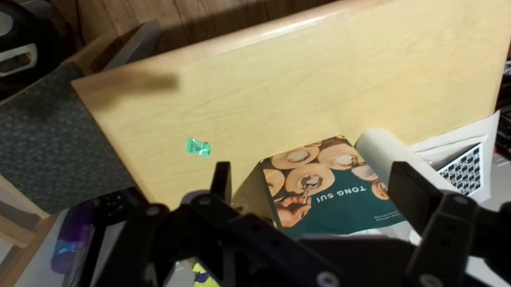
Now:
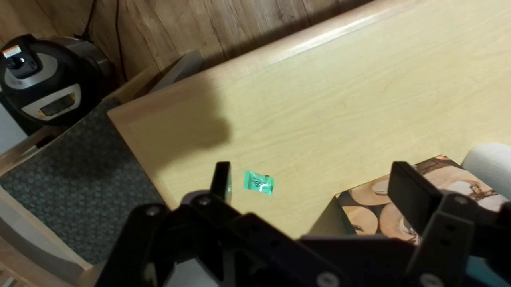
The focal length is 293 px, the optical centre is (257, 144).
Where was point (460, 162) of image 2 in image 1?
[353, 141]
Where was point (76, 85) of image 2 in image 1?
[32, 45]
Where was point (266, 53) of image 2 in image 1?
[208, 46]
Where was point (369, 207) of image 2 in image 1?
[281, 170]
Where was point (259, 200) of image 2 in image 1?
[198, 161]
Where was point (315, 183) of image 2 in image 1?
[244, 150]
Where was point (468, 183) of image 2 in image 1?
[351, 156]
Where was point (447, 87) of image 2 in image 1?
[345, 85]
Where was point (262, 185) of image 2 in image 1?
[201, 150]
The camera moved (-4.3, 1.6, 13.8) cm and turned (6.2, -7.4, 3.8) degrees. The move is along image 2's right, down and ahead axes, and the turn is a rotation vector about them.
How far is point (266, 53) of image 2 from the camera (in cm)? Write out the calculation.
In image 1: (208, 46)
Lens distortion: small
Without the rotation = (208, 46) rotated by (-6.2, 7.4, -3.8) degrees = (242, 83)
Disparity in y = 83 - 53 = 30 px
Pixels from centre = 83 - 144 = -61 px
Depth = (focal length × move down - pixels from centre × move ahead) / disparity = (293 × 1.6 - (-61) × 13.8) / 30 = (468.8 - (-841.8)) / 30 = 1310.6 / 30 = 43.7 cm
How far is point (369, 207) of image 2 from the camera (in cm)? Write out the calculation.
In image 1: (281, 170)
Lens distortion: small
Without the rotation = (281, 170) rotated by (-6.2, 7.4, -3.8) degrees = (323, 200)
Disparity in x = 323 - 369 = -46 px
Pixels from centre = 323 - 257 = 66 px
Depth = (focal length × move right - pixels from centre × move ahead) / disparity = (293 × (-4.3) - 66 × 13.8) / (-46) = (-1259.9 - 910.8) / (-46) = -2170.7 / (-46) = 47.2 cm
